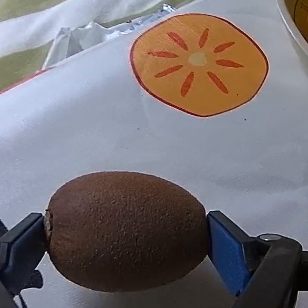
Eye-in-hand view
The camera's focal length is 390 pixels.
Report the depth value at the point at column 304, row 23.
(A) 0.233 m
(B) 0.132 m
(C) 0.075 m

(A)

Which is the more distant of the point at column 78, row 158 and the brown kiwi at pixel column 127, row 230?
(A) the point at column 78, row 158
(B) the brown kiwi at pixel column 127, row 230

(A)

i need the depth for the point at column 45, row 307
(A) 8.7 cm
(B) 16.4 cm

(B)

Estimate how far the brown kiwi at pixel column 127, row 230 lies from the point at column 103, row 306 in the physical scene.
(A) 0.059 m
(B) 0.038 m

(A)

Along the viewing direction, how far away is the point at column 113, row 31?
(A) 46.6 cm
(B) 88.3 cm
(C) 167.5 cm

(A)

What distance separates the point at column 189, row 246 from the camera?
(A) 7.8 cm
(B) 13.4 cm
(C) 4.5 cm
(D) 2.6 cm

(B)

